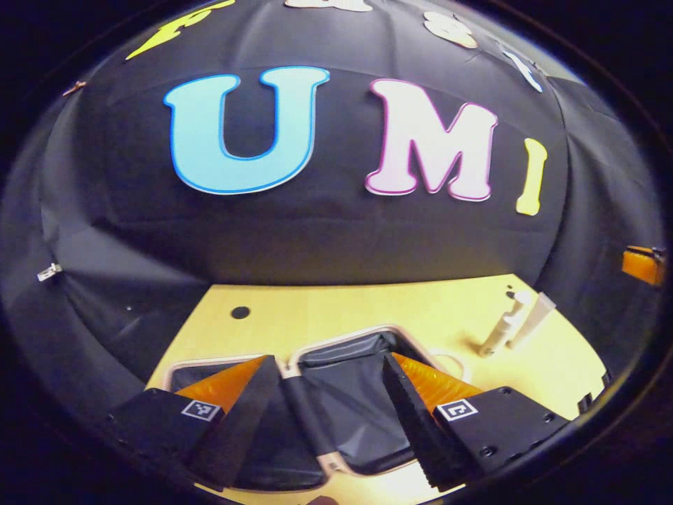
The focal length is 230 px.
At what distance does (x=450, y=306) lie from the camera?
574mm

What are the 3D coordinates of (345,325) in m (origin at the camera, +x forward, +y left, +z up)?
(0.498, -0.022, -0.191)

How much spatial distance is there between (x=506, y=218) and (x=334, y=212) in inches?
21.09

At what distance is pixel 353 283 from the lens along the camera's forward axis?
0.635 metres

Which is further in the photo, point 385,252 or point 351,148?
point 385,252

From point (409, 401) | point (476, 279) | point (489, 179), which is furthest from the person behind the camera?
point (476, 279)

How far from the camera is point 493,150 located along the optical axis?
42.1 cm

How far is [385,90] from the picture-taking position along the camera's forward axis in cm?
33.1

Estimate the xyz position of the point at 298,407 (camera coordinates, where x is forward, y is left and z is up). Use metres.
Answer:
(0.241, 0.053, -0.244)

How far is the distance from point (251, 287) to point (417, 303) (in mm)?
473

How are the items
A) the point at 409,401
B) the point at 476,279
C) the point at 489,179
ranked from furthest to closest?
the point at 476,279 > the point at 489,179 > the point at 409,401

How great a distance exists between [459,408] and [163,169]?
23.42 inches

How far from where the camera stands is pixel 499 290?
63.1cm

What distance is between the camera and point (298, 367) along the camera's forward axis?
33.0cm

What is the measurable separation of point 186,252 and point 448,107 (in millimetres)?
754

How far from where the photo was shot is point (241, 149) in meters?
0.373

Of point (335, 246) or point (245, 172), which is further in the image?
point (335, 246)

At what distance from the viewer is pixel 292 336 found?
45.2cm

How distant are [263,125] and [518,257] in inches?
36.45

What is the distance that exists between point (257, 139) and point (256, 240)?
0.262 meters

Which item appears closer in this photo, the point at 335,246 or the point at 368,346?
the point at 368,346

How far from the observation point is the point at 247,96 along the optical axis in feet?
1.039

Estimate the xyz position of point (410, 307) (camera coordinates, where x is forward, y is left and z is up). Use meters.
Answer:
(0.577, -0.200, -0.168)
